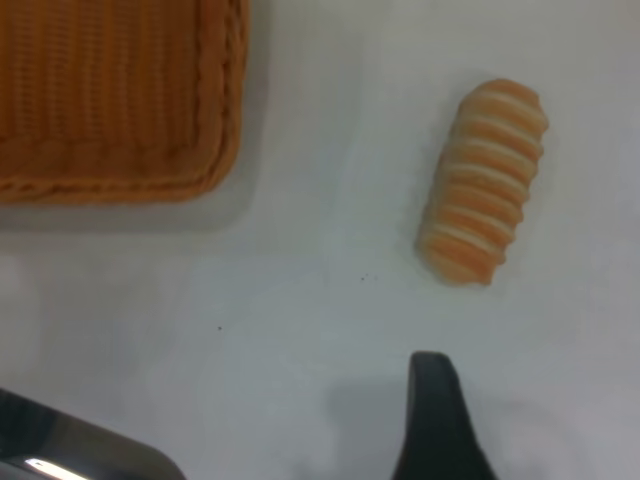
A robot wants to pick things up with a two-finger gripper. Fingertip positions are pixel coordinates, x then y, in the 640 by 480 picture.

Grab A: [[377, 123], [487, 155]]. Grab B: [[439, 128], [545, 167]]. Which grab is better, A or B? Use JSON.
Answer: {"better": "B", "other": "finger_hits_object"}

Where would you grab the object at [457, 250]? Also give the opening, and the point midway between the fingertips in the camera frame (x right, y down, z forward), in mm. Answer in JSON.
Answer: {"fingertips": [[421, 165], [537, 204]], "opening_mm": 84, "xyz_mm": [114, -42, 424]}

